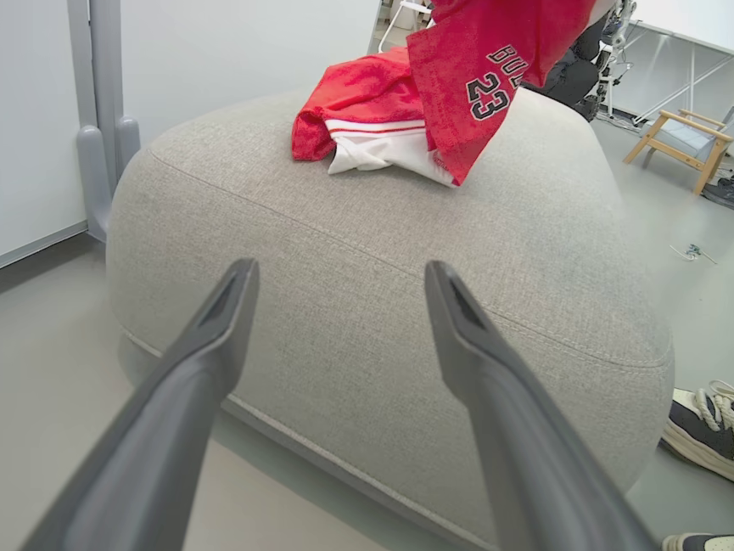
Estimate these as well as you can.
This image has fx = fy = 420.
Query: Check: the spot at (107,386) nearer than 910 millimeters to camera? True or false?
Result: true
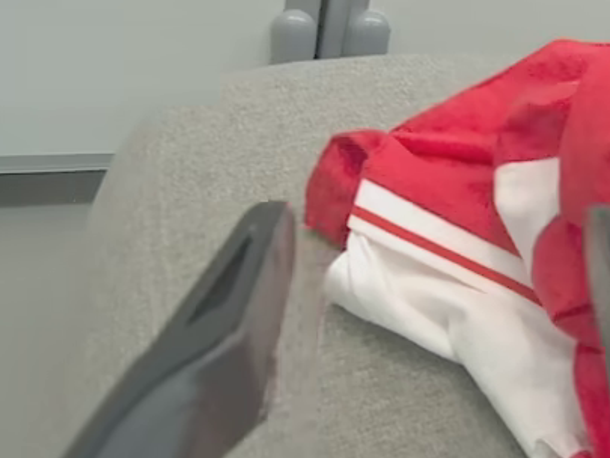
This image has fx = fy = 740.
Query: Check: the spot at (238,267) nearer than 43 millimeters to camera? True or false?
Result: false
